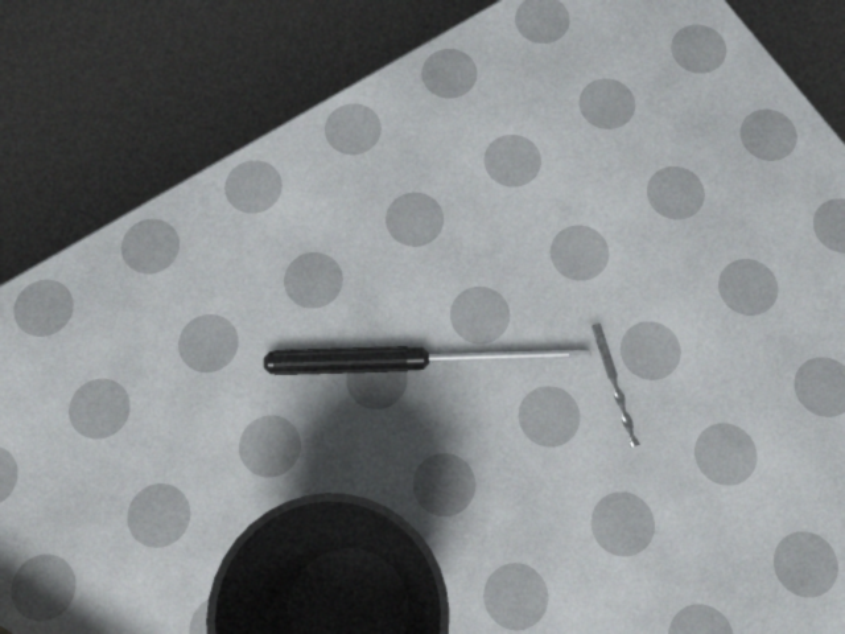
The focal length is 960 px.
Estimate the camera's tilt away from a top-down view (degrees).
16°.

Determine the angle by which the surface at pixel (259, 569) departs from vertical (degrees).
8°.

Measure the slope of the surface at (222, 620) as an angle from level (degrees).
82°.

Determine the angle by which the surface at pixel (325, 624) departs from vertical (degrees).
90°.

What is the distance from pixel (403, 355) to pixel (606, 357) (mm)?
94 millimetres.

